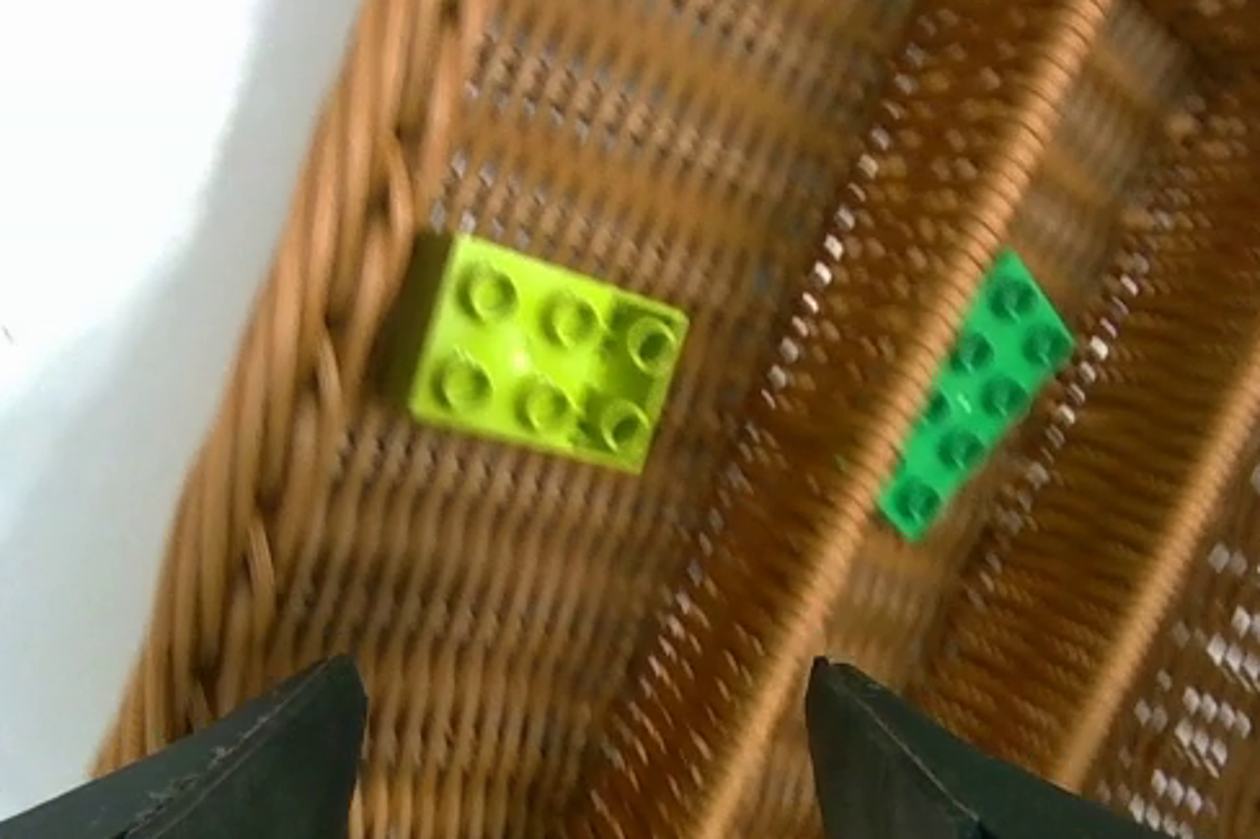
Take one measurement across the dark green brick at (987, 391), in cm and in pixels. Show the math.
Physical size: about 6.4 cm
Edges: (913, 541), (1039, 289)
Size in pixels = sqrt((1039 - 913)^2 + (541 - 289)^2) = 282 px
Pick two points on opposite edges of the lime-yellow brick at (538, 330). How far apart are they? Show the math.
Physical size: about 3.2 cm
Edges: (501, 442), (559, 268)
Size in pixels = sqrt((559 - 501)^2 + (442 - 268)^2) = 183 px
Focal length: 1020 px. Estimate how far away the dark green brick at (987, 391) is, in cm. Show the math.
Depth = focal length * physical size / size in pixels = 1020 * 6.4 / 282 = 23.1 cm
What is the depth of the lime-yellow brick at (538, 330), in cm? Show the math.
Depth = focal length * physical size / size in pixels = 1020 * 3.2 / 183 = 17.8 cm
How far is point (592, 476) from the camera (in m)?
0.22
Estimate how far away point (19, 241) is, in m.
0.16
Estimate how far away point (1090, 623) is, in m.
0.23
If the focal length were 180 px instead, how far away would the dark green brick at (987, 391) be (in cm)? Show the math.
Depth = focal length * physical size / size in pixels = 180 * 6.4 / 282 = 4.1 cm
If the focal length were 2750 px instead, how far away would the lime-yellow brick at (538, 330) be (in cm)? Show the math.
Depth = focal length * physical size / size in pixels = 2750 * 3.2 / 183 = 48.1 cm
